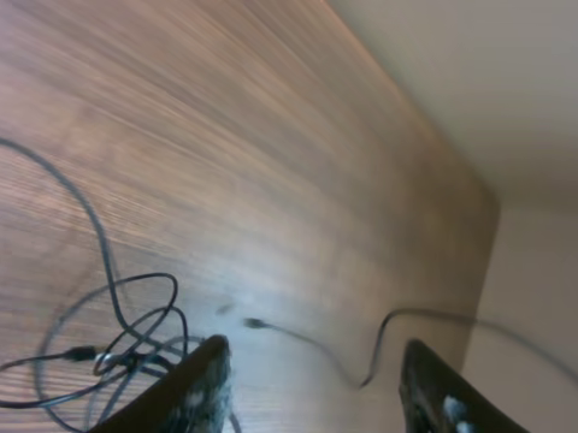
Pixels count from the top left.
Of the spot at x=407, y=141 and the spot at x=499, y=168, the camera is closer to the spot at x=407, y=141.
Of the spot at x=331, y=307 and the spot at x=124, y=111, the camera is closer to the spot at x=124, y=111.
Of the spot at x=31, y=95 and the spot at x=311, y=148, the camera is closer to the spot at x=31, y=95.
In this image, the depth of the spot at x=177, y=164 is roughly 16.1 inches.
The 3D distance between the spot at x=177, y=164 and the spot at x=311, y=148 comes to 7.4 inches.
